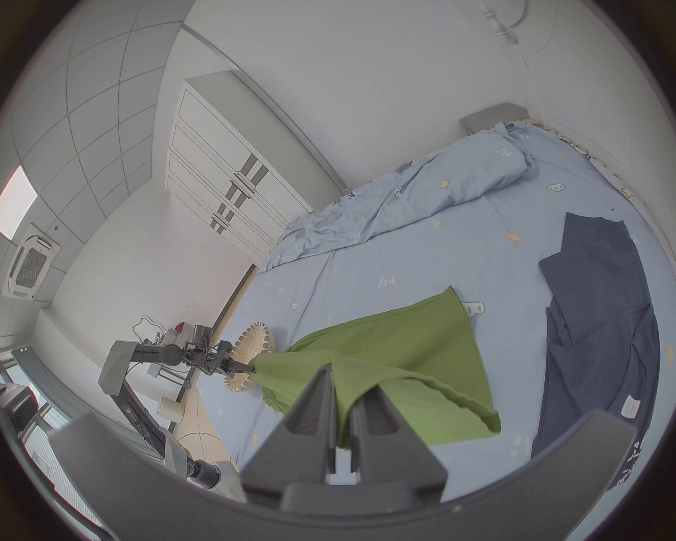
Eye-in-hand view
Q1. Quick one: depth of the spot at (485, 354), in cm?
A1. 23 cm.

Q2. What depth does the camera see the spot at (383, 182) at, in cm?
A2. 76 cm.

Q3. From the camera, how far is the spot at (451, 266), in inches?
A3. 15 in.

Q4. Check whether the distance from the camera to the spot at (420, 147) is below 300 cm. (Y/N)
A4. Y.

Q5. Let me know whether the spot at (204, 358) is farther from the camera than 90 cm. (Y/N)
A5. N.

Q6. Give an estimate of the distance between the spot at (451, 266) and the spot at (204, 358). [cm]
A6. 67 cm.

